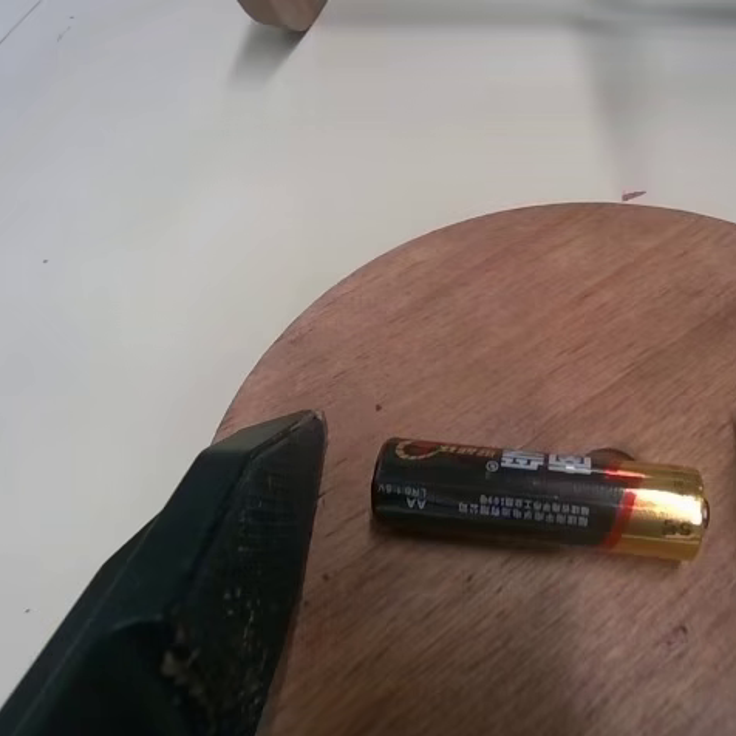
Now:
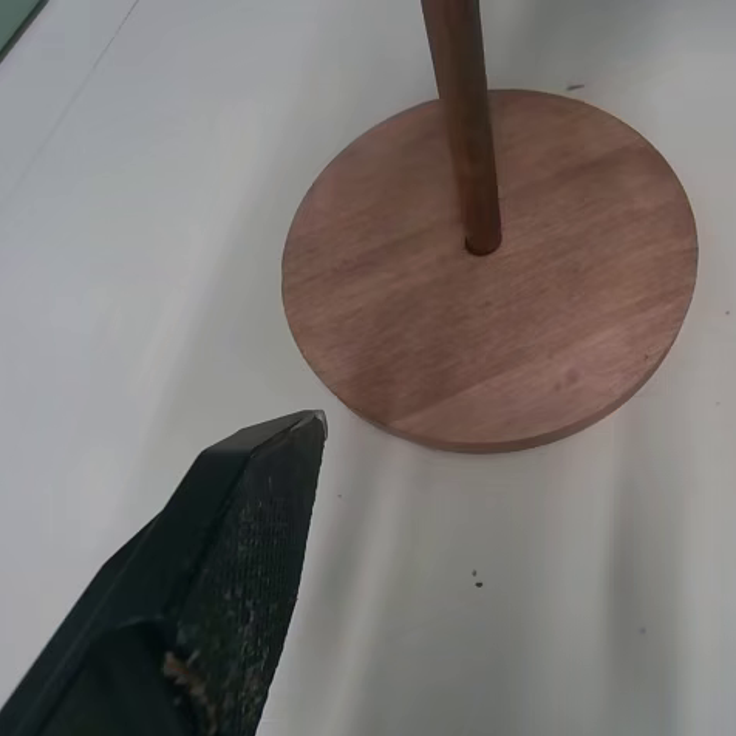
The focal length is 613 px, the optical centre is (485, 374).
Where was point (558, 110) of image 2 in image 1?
[643, 227]
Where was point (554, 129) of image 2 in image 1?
[650, 257]
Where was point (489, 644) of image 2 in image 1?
out of view
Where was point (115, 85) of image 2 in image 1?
out of view
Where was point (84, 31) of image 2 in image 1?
out of view
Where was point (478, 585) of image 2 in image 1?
out of view
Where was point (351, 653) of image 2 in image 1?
out of view
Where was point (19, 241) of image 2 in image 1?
out of view
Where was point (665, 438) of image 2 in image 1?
out of view
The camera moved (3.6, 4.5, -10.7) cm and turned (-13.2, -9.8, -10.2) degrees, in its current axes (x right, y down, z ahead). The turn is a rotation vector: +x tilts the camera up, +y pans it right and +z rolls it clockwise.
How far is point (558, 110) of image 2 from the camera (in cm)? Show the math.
Same point in image 1: (643, 227)
Lens distortion: small
With the camera's turn undone = (643, 227) rotated by (13.2, 9.8, 10.2) degrees = (822, 97)
Shift in x = 822 − 558 = 264 px
Pixels from centre = 822 − 485 = 337 px
Depth = (focal length × move right − pixels from centre × move ahead) ÷ shift = (613 × 3.6 − 337 × (-10.7)) ÷ 264 = (2206.8 − (-3605.9)) ÷ 264 = 5812.7 ÷ 264 = 22.0 cm
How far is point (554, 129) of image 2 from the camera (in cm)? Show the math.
Same point in image 1: (650, 257)
Lens distortion: small
With the camera's turn undone = (650, 257) rotated by (13.2, 9.8, 10.2) degrees = (821, 134)
Shift in x = 821 − 554 = 267 px
Pixels from centre = 821 − 485 = 336 px
Depth = (focal length × move right − pixels from centre × move ahead) ÷ shift = (613 × 3.6 − 336 × (-10.7)) ÷ 267 = (2206.8 − (-3595.2)) ÷ 267 = 5802 ÷ 267 = 21.7 cm
